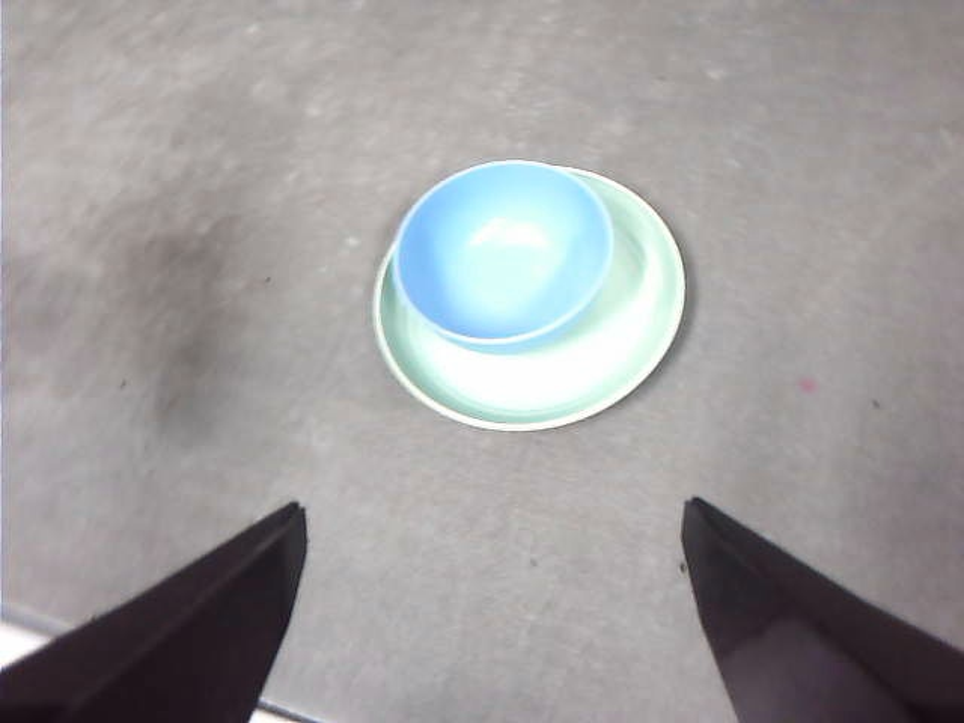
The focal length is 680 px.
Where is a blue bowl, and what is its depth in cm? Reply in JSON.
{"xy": [503, 253], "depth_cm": 48.3}
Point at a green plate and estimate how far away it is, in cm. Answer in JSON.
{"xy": [603, 369], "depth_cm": 42.5}
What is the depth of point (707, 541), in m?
0.109
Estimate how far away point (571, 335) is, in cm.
44.3
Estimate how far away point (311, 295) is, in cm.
49.2
